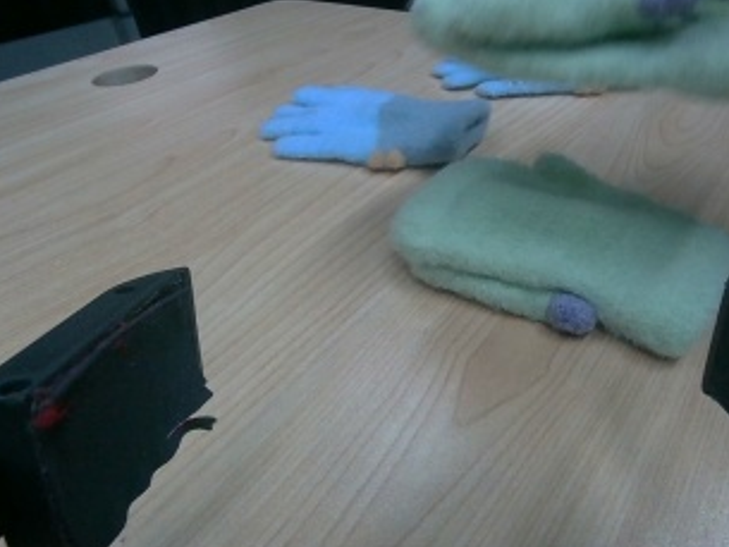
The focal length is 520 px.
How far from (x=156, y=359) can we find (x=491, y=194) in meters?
0.142

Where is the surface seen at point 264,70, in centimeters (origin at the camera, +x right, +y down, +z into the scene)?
(-7.7, -15.7, 40.5)

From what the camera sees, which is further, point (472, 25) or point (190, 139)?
point (190, 139)

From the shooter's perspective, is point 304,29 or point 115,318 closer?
point 115,318

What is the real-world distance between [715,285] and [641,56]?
0.075 m

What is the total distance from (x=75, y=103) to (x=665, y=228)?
0.390 m

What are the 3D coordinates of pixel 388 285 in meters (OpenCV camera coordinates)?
(0.009, 0.004, 0.196)

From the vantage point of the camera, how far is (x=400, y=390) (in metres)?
0.157

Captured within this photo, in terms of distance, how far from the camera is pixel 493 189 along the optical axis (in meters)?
0.190

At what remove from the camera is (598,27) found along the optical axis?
133 millimetres

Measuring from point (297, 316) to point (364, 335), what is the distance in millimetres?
27

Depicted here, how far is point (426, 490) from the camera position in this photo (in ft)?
0.432

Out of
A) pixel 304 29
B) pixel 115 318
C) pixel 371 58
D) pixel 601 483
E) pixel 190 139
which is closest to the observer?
pixel 115 318

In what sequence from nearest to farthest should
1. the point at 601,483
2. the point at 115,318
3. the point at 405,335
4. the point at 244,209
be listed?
the point at 115,318 → the point at 601,483 → the point at 405,335 → the point at 244,209

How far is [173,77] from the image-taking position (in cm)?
41.4

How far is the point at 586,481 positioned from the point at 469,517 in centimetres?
3.2

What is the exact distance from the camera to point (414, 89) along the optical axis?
1.144ft

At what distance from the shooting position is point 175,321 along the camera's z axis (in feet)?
0.263

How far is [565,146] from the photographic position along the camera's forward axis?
0.267m

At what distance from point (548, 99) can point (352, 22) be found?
257mm

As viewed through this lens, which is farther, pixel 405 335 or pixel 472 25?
pixel 405 335

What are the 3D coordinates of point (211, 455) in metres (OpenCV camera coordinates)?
(-0.042, 0.050, 0.147)

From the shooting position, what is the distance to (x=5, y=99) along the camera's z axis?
40.8 cm
